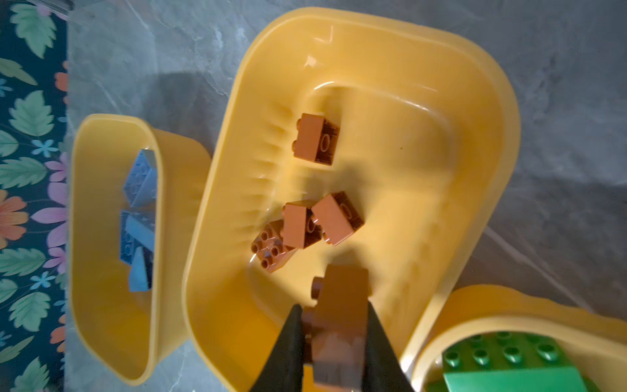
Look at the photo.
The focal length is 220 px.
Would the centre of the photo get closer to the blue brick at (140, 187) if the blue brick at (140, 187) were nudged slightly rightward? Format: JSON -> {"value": "yes"}
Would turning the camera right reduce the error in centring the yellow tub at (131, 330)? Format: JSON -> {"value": "no"}
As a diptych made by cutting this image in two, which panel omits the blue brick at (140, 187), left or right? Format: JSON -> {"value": "right"}
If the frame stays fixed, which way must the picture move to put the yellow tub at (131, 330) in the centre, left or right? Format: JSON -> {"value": "right"}
